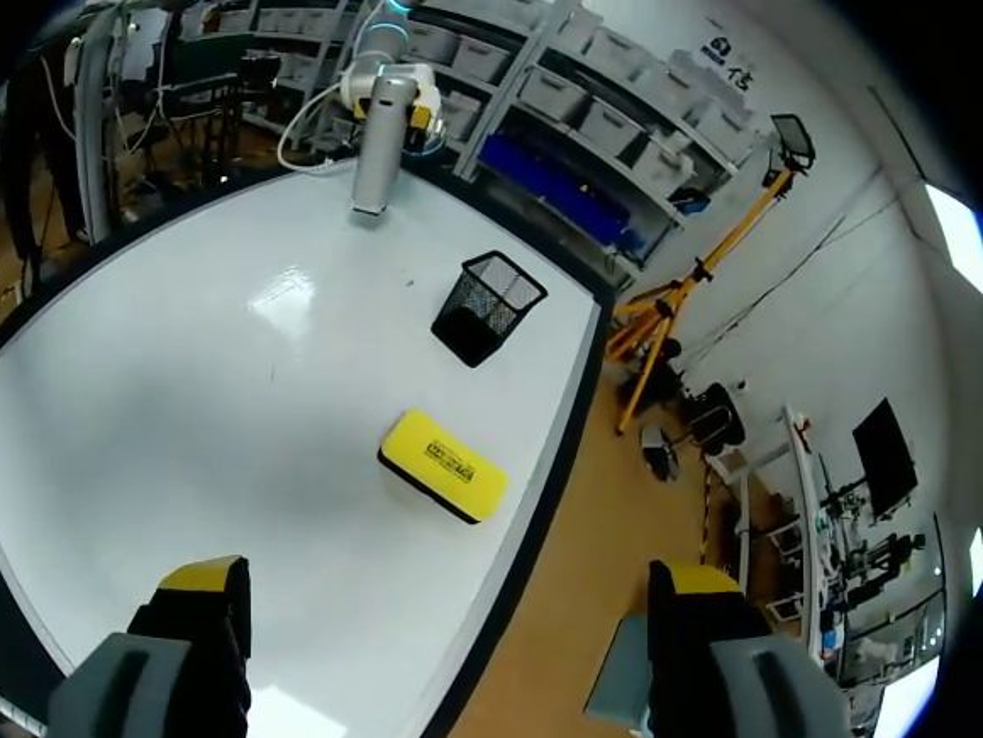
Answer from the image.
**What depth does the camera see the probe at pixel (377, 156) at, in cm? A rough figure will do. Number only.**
34

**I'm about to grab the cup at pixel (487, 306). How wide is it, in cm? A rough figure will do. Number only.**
8

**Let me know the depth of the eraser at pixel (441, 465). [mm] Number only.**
293

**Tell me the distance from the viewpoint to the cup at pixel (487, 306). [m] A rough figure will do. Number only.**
0.34

